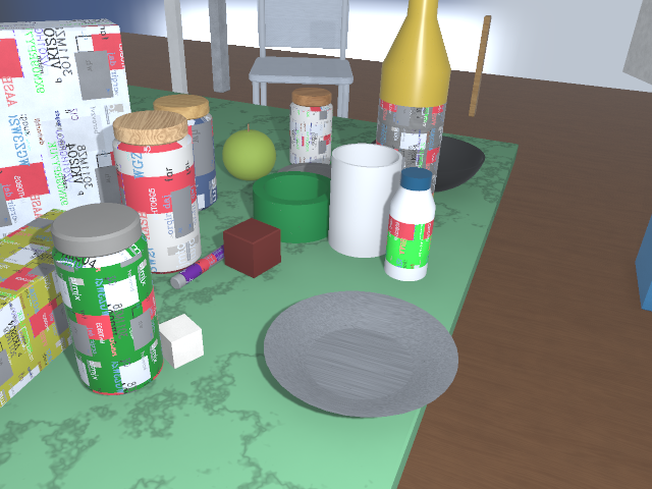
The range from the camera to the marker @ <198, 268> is 22.1 inches.
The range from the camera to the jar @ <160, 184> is 20.4 inches.
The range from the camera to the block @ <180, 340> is 17.4 inches.
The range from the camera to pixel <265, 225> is 22.9 inches.
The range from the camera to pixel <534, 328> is 63.5 inches.
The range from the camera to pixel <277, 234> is 22.7 inches.
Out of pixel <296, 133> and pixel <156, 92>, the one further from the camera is pixel <156, 92>.
